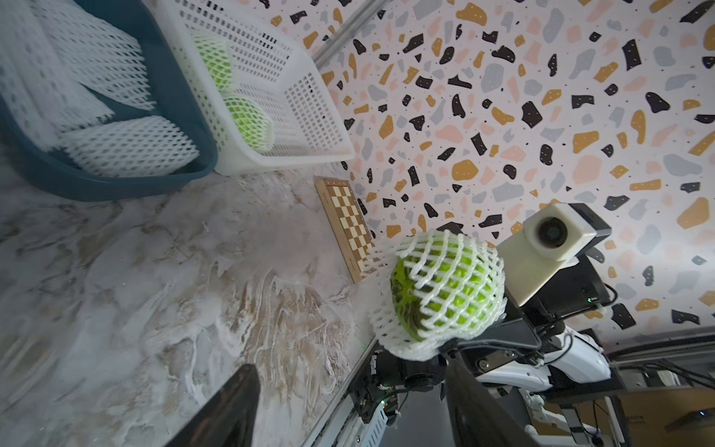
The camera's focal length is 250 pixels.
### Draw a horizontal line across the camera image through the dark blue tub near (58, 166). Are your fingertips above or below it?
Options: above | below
below

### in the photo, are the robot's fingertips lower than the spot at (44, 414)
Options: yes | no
no

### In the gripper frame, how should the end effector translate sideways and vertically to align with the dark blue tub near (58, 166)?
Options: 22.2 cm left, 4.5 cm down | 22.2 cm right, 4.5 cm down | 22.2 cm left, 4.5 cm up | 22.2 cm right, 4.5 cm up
22.2 cm left, 4.5 cm up

